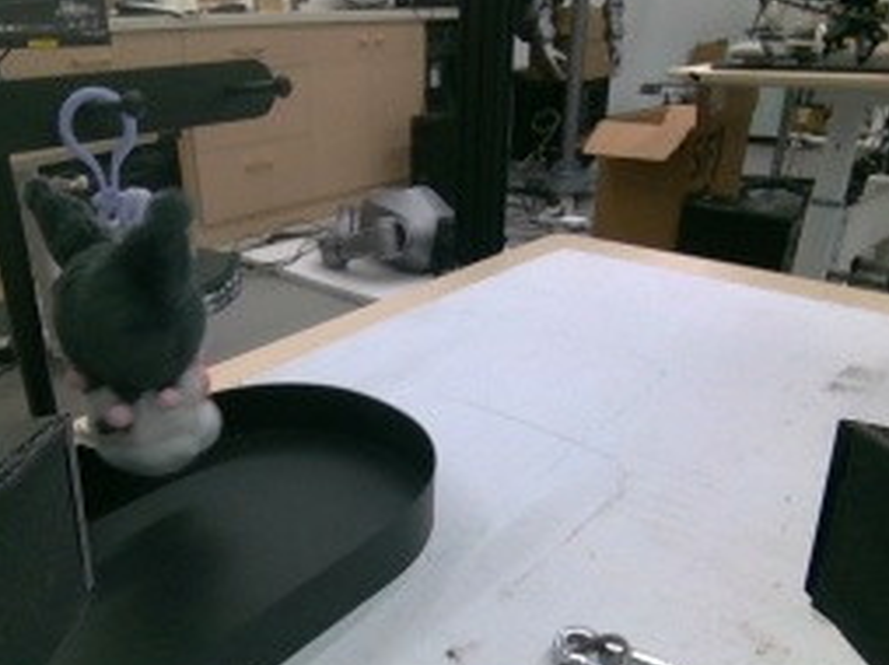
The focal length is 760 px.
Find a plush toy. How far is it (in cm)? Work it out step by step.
Location: (127, 295)
Opposite edges: (59, 332), (204, 312)
Span in the image = √((204 − 59)² + (332 − 312)²) = 146 px
True span ≈ 5.8 cm
Distance = focal length × true span ÷ span in the image = 760 × 5.8 ÷ 146 = 30.2 cm
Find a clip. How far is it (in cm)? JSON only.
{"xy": [600, 663], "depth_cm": 26.9}
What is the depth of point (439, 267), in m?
2.52
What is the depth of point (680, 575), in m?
0.32
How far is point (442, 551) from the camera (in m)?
0.34
